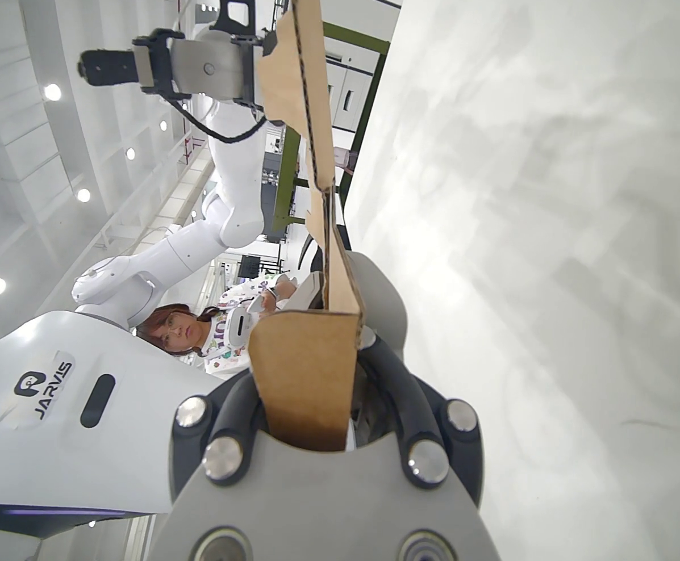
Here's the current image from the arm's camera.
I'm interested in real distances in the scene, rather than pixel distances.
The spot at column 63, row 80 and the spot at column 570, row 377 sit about 612 cm from each other.
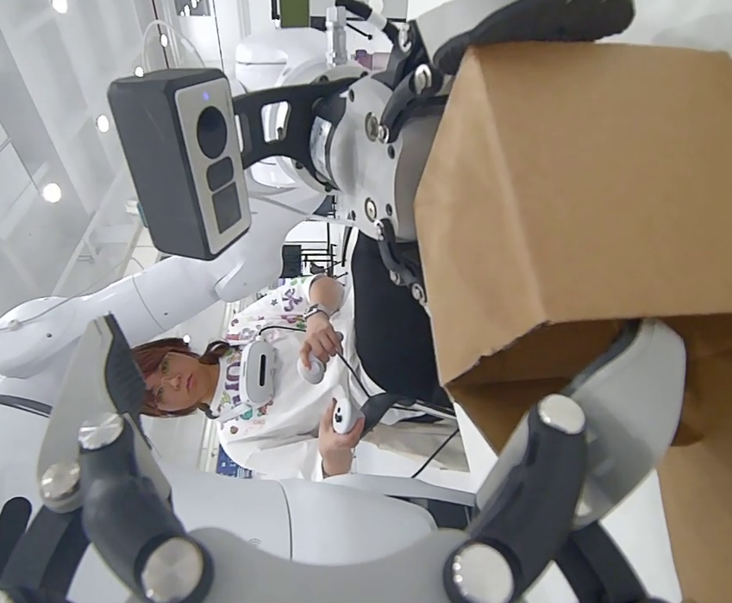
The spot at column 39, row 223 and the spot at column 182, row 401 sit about 514 cm from each other.
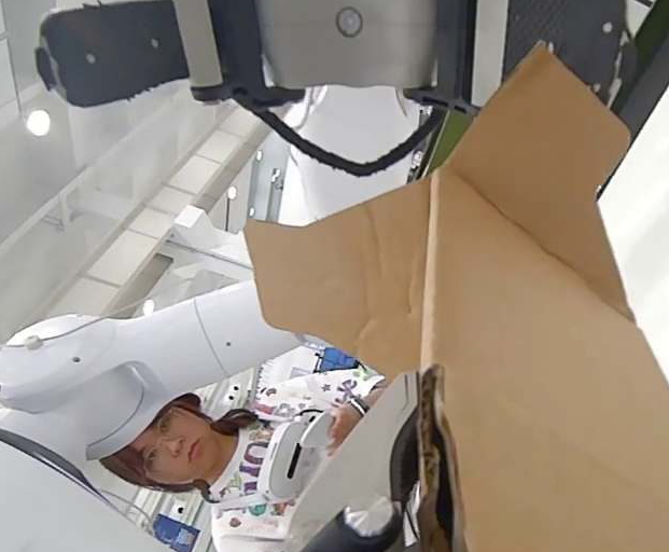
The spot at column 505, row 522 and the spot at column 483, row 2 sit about 14 cm from each other.
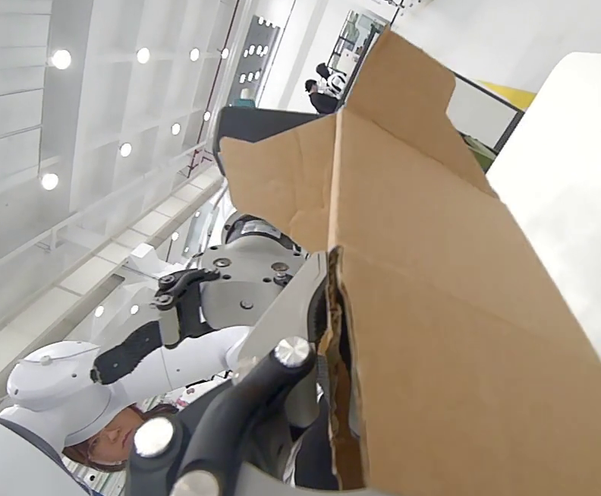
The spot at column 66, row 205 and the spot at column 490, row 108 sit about 584 cm from each other.
